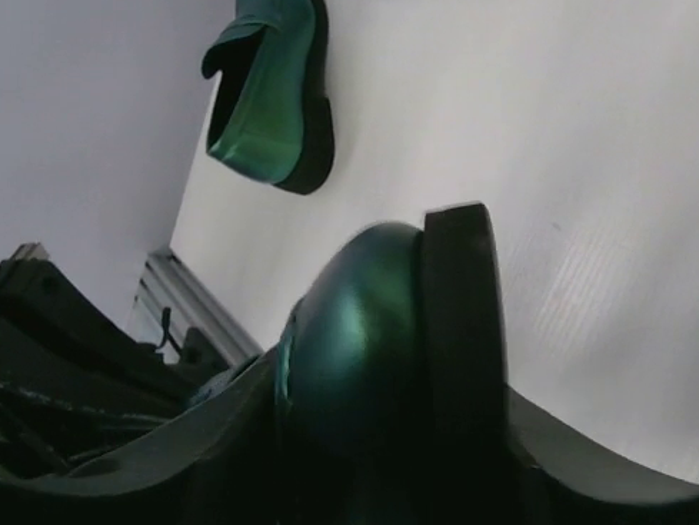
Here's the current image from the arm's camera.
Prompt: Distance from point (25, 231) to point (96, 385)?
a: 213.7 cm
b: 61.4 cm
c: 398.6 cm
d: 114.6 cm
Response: b: 61.4 cm

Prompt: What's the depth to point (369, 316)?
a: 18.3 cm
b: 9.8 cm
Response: b: 9.8 cm

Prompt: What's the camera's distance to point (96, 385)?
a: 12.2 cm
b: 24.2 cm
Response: b: 24.2 cm

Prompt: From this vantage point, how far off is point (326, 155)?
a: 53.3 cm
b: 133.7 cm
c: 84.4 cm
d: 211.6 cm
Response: a: 53.3 cm

